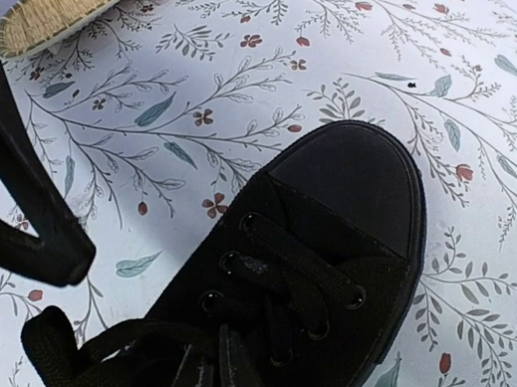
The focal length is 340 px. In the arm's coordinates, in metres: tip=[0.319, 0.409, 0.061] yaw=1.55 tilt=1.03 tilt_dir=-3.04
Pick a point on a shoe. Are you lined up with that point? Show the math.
Shoe: at (284, 309)
Going straight down, the gripper lands at: (240, 351)
Gap right in the picture ≈ 0.021 m
Gap up in the picture ≈ 0.011 m
Picture right, in the arm's axes = (cos(yaw), sin(yaw)) = (cos(1.55), sin(1.55)) = (0.021, 1.000)
Picture up, in the arm's axes = (-sin(yaw), cos(yaw)) = (-1.000, 0.021)
Move = gap right × picture right + gap up × picture up = 0.021 × (0.021, 1.000) + 0.011 × (-1.000, 0.021) = (-0.011, 0.021) m
Goal = tip + move = (0.319, 0.409) + (-0.011, 0.021) = (0.308, 0.430) m
Length of the move = √((-0.011)² + 0.021²) = 0.024 m
Lined up (within 0.02 m)? 0.024 ≥ 0.02, so no
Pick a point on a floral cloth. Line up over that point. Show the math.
Floral cloth: at (275, 38)
Going straight down, the gripper lands at: (240, 351)
Gap right in the picture ≈ 0.041 m
Gap up in the picture ≈ 0.207 m
Picture right, in the arm's axes = (cos(yaw), sin(yaw)) = (cos(1.55), sin(1.55)) = (0.021, 1.000)
Picture up, in the arm's axes = (-sin(yaw), cos(yaw)) = (-1.000, 0.021)
Move = gap right × picture right + gap up × picture up = 0.041 × (0.021, 1.000) + 0.207 × (-1.000, 0.021) = (-0.206, 0.045) m
Goal = tip + move = (0.319, 0.409) + (-0.206, 0.045) = (0.113, 0.454) m
Length of the move = √((-0.206)² + 0.045²) = 0.211 m
Lined up before moving (within 0.02 m)? 0.211 ≥ 0.02, so no
